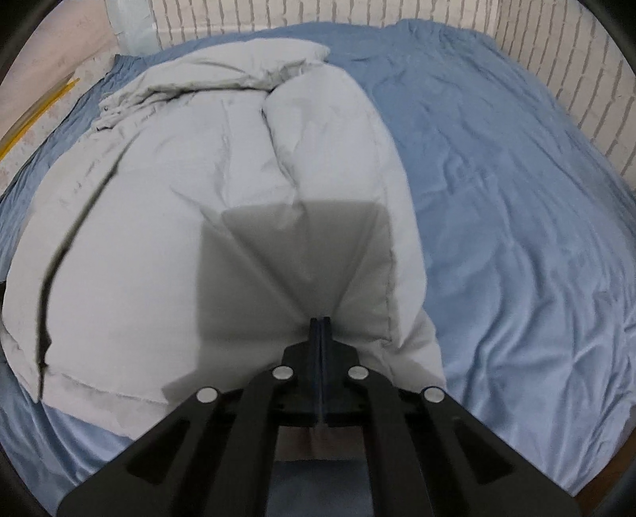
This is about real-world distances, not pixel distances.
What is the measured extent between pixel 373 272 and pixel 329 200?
0.146ft

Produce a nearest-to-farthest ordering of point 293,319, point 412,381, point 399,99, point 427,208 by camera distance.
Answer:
point 412,381 → point 293,319 → point 427,208 → point 399,99

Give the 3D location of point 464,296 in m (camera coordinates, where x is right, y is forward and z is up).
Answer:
(0.098, 0.141, -0.024)

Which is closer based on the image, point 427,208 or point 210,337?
point 210,337

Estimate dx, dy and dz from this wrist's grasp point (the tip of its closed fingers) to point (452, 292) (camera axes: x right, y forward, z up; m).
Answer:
(0.088, 0.015, 0.016)

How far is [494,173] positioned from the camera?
20.9 centimetres

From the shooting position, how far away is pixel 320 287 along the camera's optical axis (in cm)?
12.0

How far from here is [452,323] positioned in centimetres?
13.2

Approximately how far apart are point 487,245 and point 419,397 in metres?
0.152

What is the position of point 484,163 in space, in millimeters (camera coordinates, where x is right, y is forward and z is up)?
(192, 218, 112)

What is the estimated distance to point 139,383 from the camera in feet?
0.272

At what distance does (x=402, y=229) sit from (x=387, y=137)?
69mm

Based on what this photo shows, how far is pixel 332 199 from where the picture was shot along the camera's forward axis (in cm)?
12.7

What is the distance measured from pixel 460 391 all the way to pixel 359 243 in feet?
0.342

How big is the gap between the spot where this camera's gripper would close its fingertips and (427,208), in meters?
0.131

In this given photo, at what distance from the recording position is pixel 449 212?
18.1cm

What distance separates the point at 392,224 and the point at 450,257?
0.072 m

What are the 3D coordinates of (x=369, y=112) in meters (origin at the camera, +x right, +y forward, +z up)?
(0.036, 0.147, 0.104)

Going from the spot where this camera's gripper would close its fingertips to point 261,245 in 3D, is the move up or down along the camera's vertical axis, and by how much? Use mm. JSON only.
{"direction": "up", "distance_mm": 44}

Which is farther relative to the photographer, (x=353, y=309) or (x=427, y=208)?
(x=427, y=208)

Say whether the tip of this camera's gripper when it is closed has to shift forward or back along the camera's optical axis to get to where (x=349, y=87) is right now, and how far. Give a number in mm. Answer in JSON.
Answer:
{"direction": "forward", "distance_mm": 28}

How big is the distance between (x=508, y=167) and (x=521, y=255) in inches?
5.54

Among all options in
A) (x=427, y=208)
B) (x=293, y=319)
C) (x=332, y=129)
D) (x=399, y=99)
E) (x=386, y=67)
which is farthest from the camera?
(x=386, y=67)

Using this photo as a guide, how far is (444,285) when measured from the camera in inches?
5.80

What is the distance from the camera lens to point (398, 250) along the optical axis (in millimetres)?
114

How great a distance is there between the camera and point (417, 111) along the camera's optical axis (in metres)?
0.274

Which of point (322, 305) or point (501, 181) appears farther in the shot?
point (501, 181)
